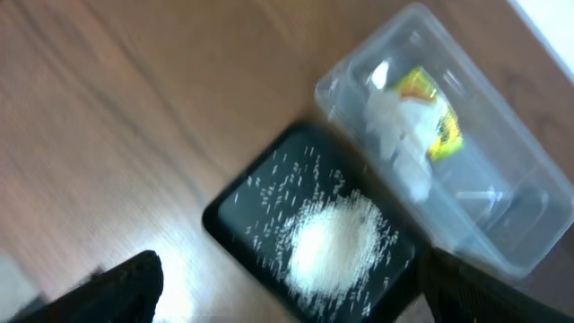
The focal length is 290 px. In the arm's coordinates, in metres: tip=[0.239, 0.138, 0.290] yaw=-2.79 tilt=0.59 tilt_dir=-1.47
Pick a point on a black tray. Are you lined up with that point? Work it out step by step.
Black tray: at (242, 202)
Spot straight below the gripper: (250, 211)
Error right in the image ≈ -0.010 m
Error up in the image ≈ 0.012 m
Image right, in the arm's axes = (cos(yaw), sin(yaw)) = (cos(-2.79), sin(-2.79)) = (-0.939, -0.344)
Image up, in the arm's axes = (-sin(yaw), cos(yaw)) = (0.344, -0.939)
Move = error right * image right + error up * image up = -0.010 * (-0.939, -0.344) + 0.012 * (0.344, -0.939) = (0.014, -0.008) m
New position = tip + move = (0.239, 0.138) + (0.014, -0.008) = (0.253, 0.130) m
Distance to move = sqrt(0.014^2 + (-0.008)^2) = 0.016 m
Lined up (within 0.02 m)? 0.016 < 0.02, so yes
